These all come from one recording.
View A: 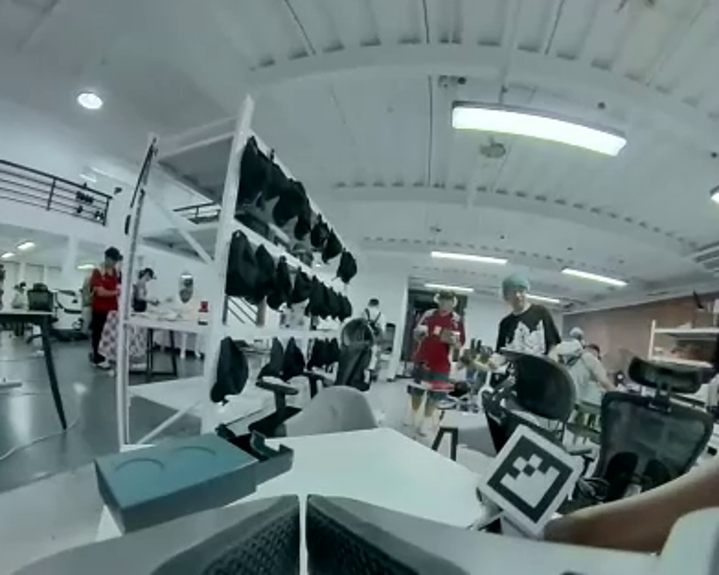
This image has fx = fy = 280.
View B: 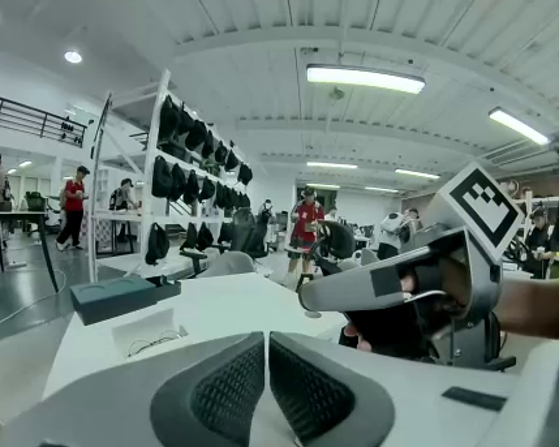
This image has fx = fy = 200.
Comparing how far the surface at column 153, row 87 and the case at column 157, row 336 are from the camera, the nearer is the case at column 157, row 336.
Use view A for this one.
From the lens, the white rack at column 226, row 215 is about 39 in away.
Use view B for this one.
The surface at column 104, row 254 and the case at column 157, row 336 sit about 124 in from each other.
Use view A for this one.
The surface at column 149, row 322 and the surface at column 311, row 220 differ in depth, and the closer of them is the surface at column 149, row 322.
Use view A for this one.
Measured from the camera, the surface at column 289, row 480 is 18 in away.
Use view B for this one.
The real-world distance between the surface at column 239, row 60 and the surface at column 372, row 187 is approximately 168 in.
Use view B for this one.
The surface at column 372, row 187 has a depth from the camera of 195 in.
